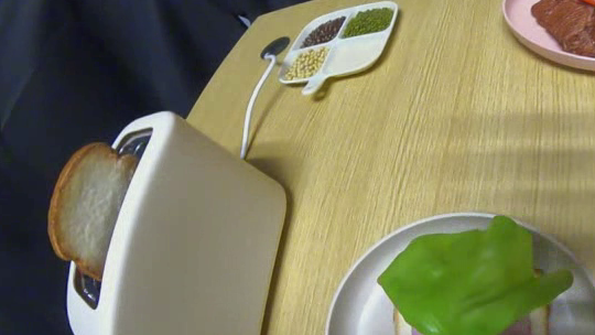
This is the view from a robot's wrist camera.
Q: Estimate how far the round plate at (359, 320) lies from the toaster at (187, 255) in the physical scene.
A: 15 centimeters
Q: How far do you reckon the point at (454, 55) is from the point at (537, 126)?
A: 15 centimeters
Q: Tell me the distance between the point at (247, 40) and the table at (463, 134).
A: 55 centimeters
Q: Compared with the table at (463, 134), is the round plate at (359, 320) closer to the camera? Return a boolean.
A: true
Q: Does the camera see the point at (247, 40) from a shorter distance than the point at (249, 216)? Return a boolean.
A: false
Q: Need to know the nearer one: the point at (414, 22) or the point at (537, 126).
A: the point at (537, 126)
Q: What distance separates the toaster at (187, 255) from the camera?
A: 26 centimeters
